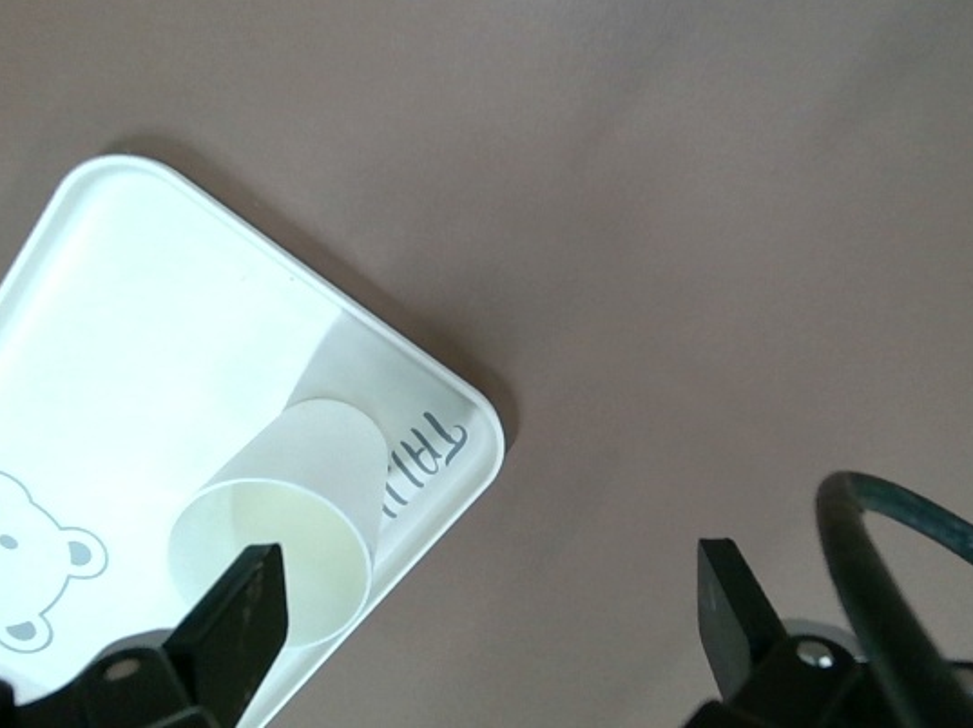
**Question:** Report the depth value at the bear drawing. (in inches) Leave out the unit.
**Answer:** 13.9

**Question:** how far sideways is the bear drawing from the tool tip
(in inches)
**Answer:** left: 10.0

